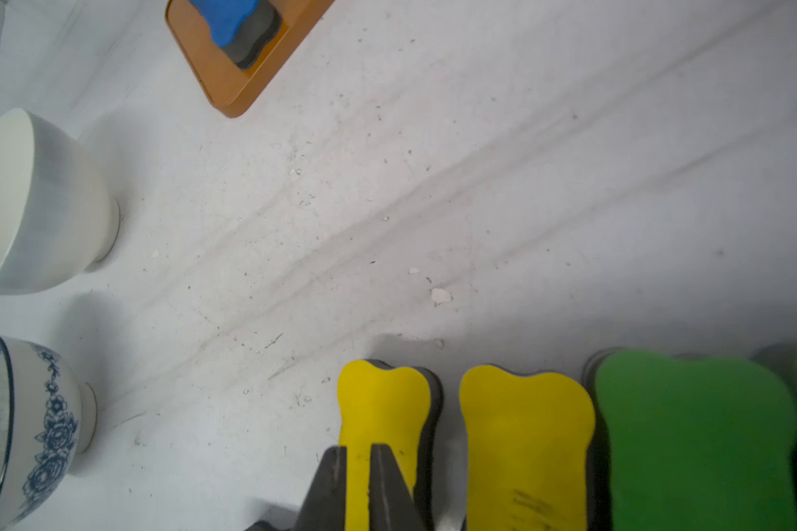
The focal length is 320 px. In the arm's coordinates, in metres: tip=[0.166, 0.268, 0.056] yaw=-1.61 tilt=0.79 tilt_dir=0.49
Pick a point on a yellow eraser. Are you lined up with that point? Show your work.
Yellow eraser: at (380, 404)
Spot straight below the gripper: (388, 443)
Offset right in the picture ≈ -0.003 m
Offset up in the picture ≈ 0.012 m
Picture right, in the arm's axes = (cos(yaw), sin(yaw)) = (cos(-1.61), sin(-1.61)) = (-0.039, -0.999)
Picture up, in the arm's axes = (-sin(yaw), cos(yaw)) = (0.999, -0.039)
Move = offset right · picture right + offset up · picture up = -0.003 · (-0.039, -0.999) + 0.012 · (0.999, -0.039) = (0.012, 0.003) m
Target = tip + move = (0.166, 0.268) + (0.012, 0.003) = (0.178, 0.271) m
Length of the move = √(0.012² + 0.003²) = 0.012 m
Lined up (within 0.02 m)? 0.012 < 0.02, so yes
